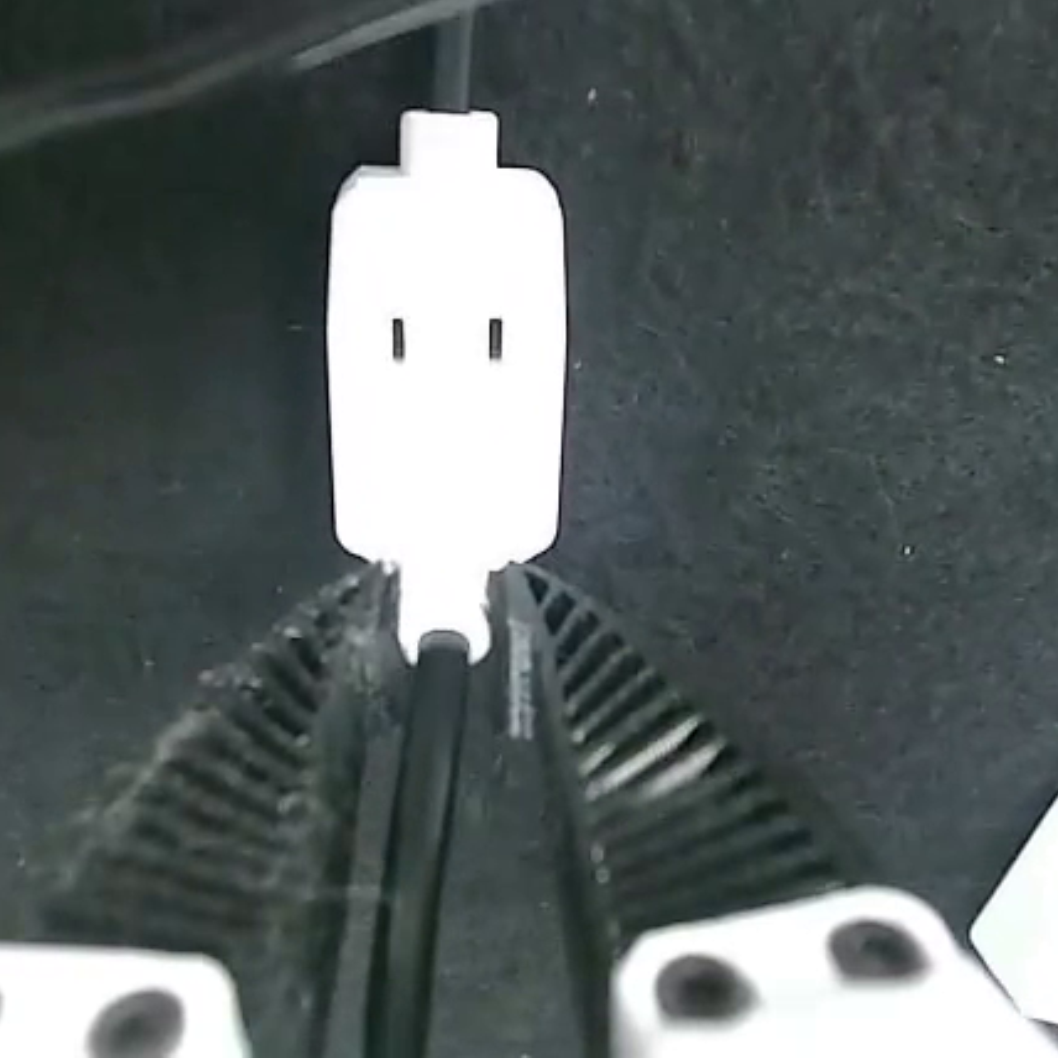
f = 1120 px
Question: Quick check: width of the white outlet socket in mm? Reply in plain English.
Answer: Around 29 mm, I'd say.

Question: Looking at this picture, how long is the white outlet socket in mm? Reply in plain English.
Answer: I'd say 62 mm.

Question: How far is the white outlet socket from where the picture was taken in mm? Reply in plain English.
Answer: It's about 134 mm away.

